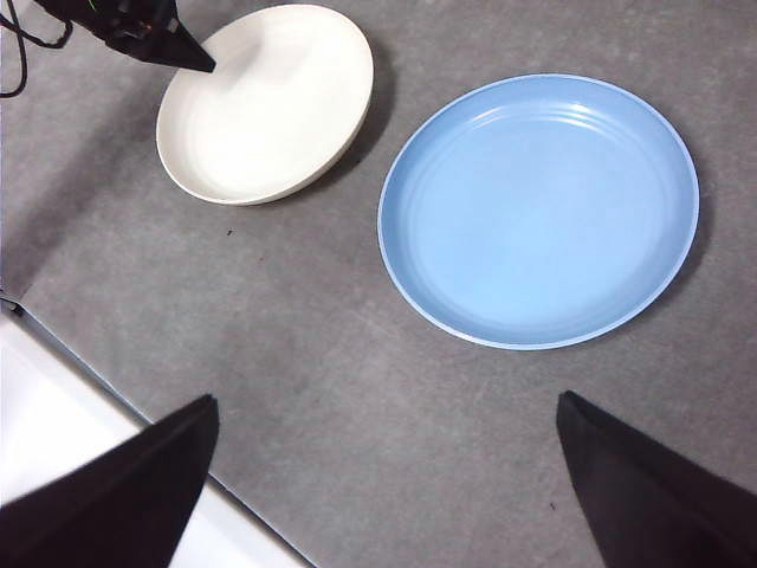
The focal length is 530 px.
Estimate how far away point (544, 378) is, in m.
0.327
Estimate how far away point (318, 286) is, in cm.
39.8
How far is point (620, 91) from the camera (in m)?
0.354
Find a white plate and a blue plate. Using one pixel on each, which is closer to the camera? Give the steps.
White plate: at (251, 130), depth ≈ 47.2 cm
Blue plate: at (539, 206), depth ≈ 36.6 cm
Comparison: 36.6 < 47.2
Closer to the camera: blue plate
